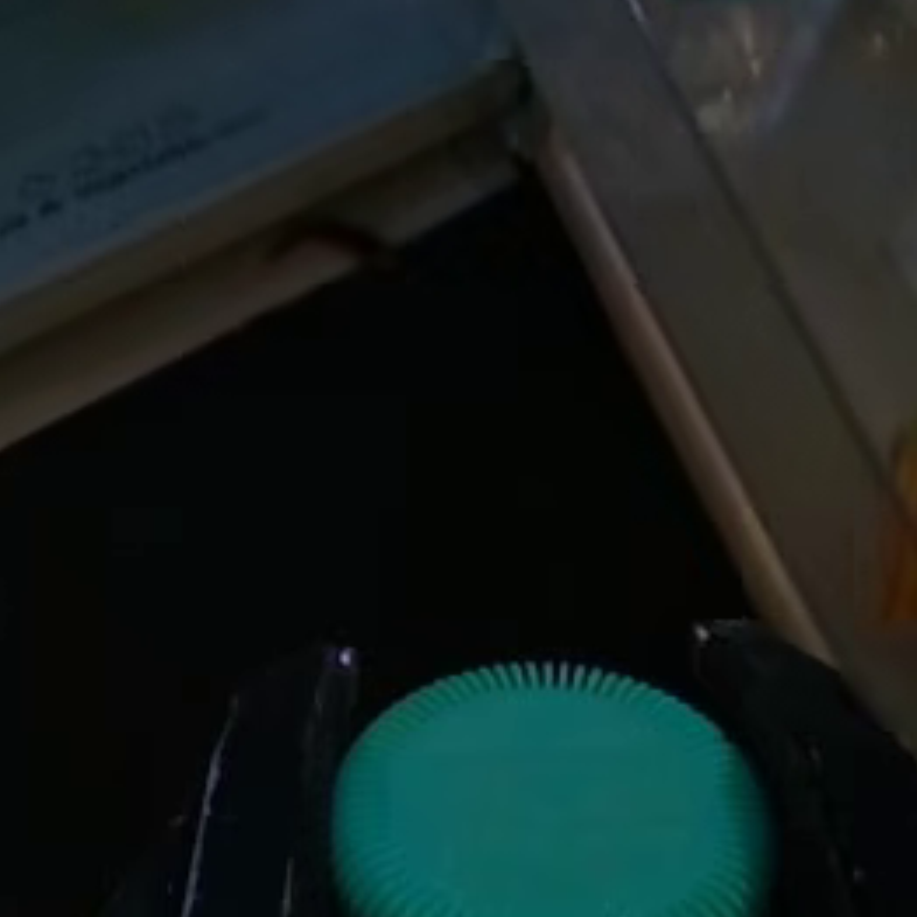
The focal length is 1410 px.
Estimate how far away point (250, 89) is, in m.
0.701
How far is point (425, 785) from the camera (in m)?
0.091
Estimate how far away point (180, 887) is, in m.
0.079
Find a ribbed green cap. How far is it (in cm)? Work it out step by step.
Pixel: (551, 827)
Opposite edges: (341, 910), (761, 910)
Size in pixels = 761 - 341 = 420 px
True size ≈ 2.5 cm
Distance from the camera = focal length × true size / size in pixels = 1410 × 2.5 / 420 = 8.4 cm
